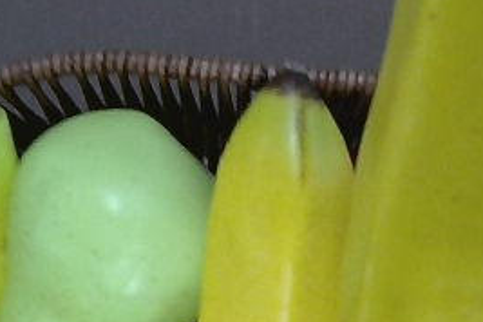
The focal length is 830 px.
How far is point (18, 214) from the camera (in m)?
0.236
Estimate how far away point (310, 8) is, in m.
0.301
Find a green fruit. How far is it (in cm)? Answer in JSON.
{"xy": [109, 199], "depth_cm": 22.6}
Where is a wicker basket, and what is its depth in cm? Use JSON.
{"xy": [198, 96], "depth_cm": 27.2}
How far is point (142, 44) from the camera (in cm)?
30.1
